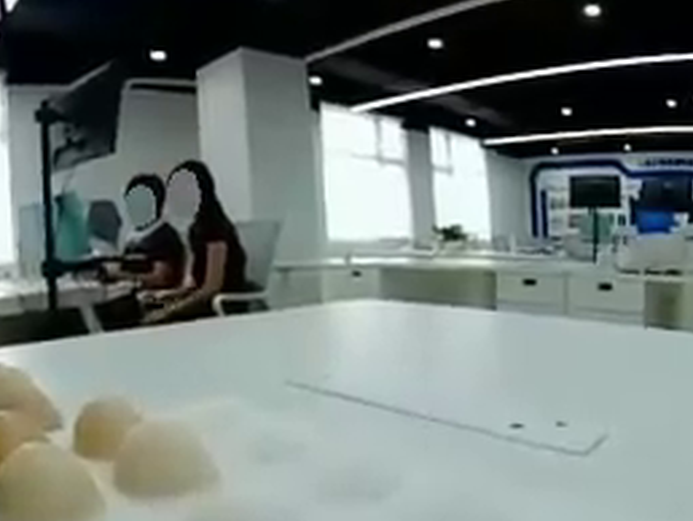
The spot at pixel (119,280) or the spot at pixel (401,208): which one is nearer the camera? The spot at pixel (119,280) sits closer.
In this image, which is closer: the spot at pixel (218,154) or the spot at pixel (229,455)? I'd say the spot at pixel (229,455).
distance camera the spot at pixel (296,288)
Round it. Looks like 14 ft.
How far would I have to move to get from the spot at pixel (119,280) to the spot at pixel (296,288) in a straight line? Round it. About 6 ft.
